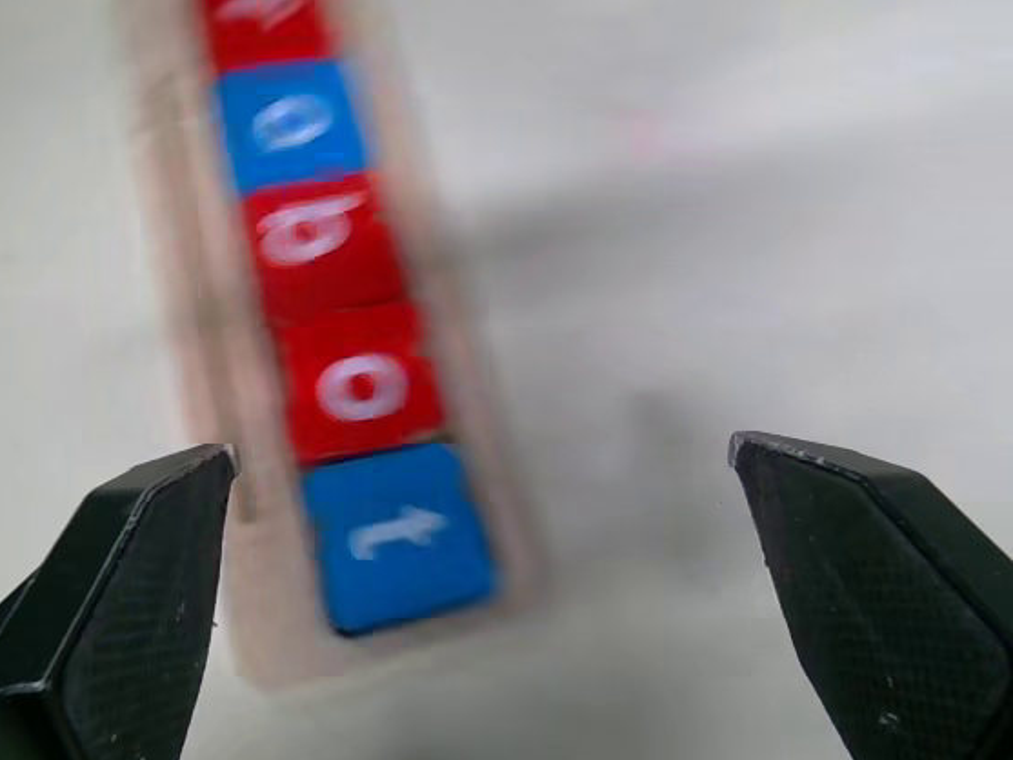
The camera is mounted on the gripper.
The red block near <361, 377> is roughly thirty-three millimetres across.
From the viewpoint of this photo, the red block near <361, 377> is one hundred sixty millimetres away.
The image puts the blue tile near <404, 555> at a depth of one hundred forty-nine millimetres.
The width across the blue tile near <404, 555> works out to thirty-five millimetres.
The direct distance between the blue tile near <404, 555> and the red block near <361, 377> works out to forty millimetres.
